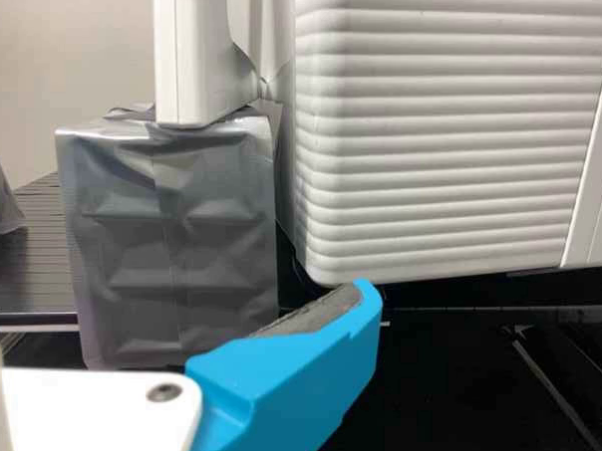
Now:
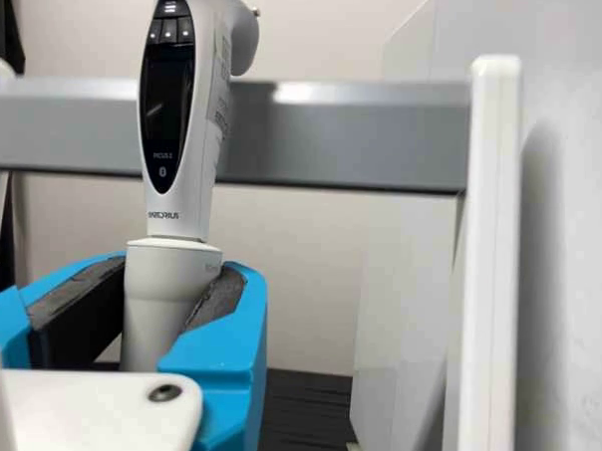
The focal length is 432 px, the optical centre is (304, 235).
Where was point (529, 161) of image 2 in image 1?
out of view
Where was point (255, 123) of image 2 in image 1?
out of view
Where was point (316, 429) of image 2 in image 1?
hidden
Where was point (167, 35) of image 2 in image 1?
out of view
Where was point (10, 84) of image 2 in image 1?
out of view
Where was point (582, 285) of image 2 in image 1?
out of view
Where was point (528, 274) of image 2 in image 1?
out of view
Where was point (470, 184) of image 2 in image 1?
out of view
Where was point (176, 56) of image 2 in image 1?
out of view
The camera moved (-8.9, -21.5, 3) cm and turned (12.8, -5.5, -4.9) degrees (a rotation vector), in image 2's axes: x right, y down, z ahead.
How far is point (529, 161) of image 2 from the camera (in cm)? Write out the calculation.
Match in image 1: out of view, so can't triangulate
Depth: about 21.8 cm
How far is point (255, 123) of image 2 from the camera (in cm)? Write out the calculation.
Match in image 1: out of view, so can't triangulate
Depth: about 20.6 cm
